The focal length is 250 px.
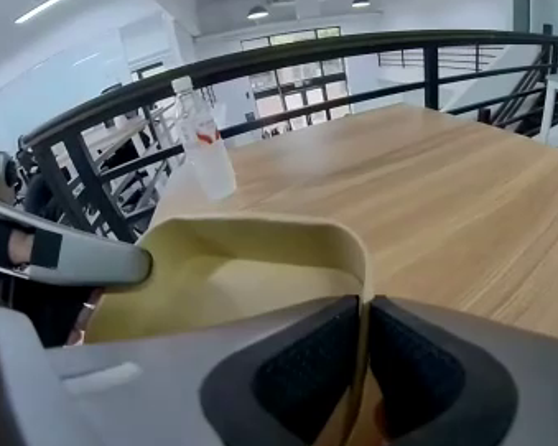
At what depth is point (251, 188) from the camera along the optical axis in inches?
19.79

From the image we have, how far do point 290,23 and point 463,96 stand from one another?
4.82 metres

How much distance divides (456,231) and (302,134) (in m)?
0.54

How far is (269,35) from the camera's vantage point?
17.237 ft

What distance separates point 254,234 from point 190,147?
338mm

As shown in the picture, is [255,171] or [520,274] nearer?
[520,274]

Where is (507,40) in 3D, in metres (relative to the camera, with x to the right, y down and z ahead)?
(1.137, -0.953, 0.688)

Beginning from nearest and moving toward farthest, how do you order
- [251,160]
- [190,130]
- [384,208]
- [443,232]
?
[443,232], [384,208], [190,130], [251,160]

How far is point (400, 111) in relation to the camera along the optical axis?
0.65 meters

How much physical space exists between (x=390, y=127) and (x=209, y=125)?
43.7cm

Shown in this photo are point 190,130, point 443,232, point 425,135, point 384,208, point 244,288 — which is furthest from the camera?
point 425,135

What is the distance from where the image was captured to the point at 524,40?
0.68 meters

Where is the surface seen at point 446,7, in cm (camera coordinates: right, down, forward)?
(336.7, -478.4, 327.8)

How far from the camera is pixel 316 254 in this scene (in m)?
0.15

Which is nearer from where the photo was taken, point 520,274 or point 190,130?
point 520,274

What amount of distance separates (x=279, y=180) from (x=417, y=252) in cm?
31.2

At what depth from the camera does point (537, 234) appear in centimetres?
19.1

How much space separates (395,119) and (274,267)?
629 millimetres

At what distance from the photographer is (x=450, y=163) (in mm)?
360

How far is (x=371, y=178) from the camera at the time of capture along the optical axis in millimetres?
402

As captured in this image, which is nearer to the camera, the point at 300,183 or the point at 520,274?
the point at 520,274

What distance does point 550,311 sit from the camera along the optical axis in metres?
0.14

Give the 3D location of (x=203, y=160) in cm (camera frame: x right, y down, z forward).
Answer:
(-13.8, -10.7, 45.1)
